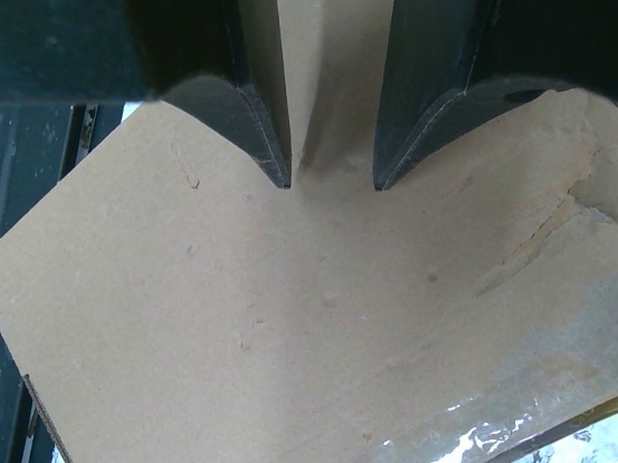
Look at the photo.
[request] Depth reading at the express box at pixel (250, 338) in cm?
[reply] Roughly 16.6 cm.
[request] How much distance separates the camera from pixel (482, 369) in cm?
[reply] The depth is 14.0 cm.
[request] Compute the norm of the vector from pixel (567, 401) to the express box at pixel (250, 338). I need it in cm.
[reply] 10.8 cm
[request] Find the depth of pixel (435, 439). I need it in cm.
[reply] 14.6 cm.
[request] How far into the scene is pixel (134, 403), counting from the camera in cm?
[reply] It's 18.2 cm away.
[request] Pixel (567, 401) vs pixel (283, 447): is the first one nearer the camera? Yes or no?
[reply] yes
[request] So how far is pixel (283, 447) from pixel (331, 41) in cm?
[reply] 15.0 cm or so.
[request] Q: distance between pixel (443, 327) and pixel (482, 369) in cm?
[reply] I'd say 1.8 cm.
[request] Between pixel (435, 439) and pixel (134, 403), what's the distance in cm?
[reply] Approximately 12.1 cm.
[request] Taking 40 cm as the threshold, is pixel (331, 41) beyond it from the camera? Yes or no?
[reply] no
